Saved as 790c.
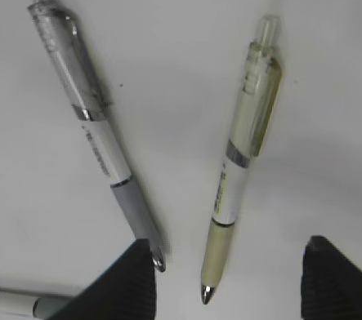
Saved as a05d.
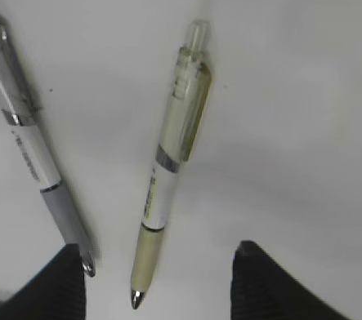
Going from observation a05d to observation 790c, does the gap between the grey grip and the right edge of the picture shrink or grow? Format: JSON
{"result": "shrink"}
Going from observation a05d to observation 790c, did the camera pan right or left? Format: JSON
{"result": "left"}
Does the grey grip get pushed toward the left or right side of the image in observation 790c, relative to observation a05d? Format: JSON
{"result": "right"}
